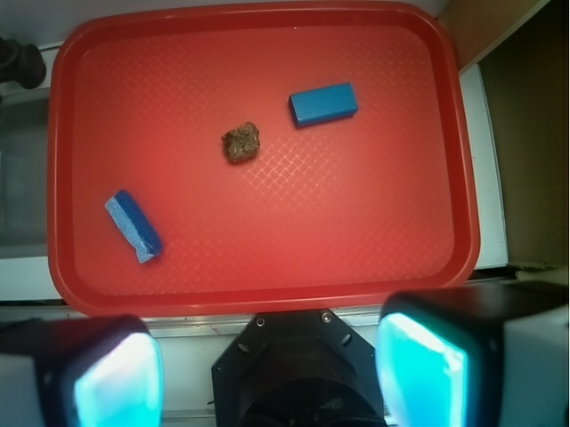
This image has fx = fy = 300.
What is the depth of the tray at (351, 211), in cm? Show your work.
Actual size ≈ 41.9 cm
Edge pixels: (49, 168), (468, 146)
Size in the image = √((468 − 49)² + (168 − 146)²) = 420 px
Distance = focal length × actual size ÷ size in the image = 300 × 41.9 ÷ 420 = 29.9 cm
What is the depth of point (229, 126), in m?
0.298
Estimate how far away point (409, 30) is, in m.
0.312
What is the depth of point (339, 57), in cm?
30.8
